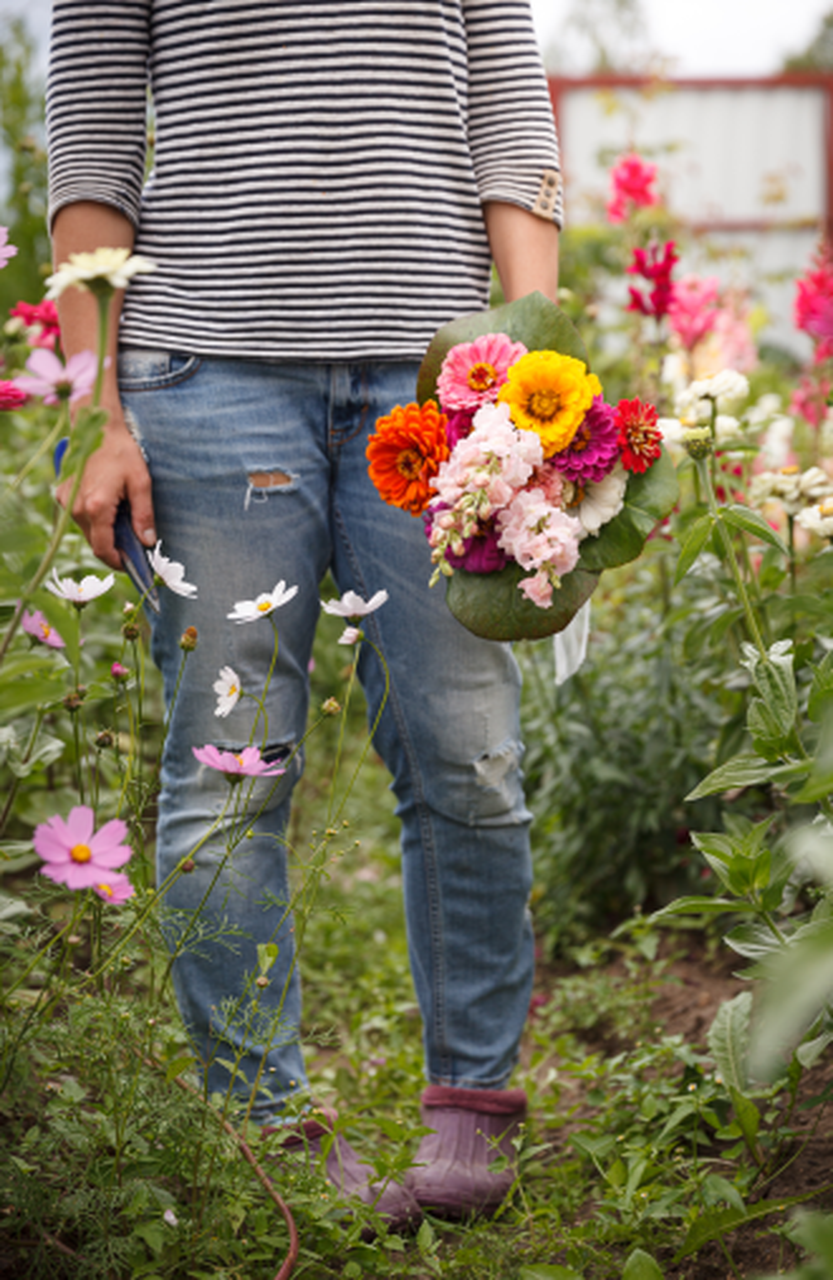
**Question:** Looking at this photo, what's the depth of the muddy boot near 349,1172, in feet? Roughly is fine.
**Answer:** 7 feet

**Question:** Camera distance of the ripped jeans near 415,720, in feet? Roughly is fine.
**Answer:** 7 feet

**Question:** Depth estimate for the green leaf near 511,321, please. In feet, please. Roughly is fine.
**Answer:** 6 feet

**Question:** Where along the depth axis is the spot at 420,748, counting from the camera, in feet? Roughly is fine.
**Answer:** 7 feet

**Question:** Camera-to-spot at 796,488 range, in feet? Roughly is fine.
**Answer:** 8 feet

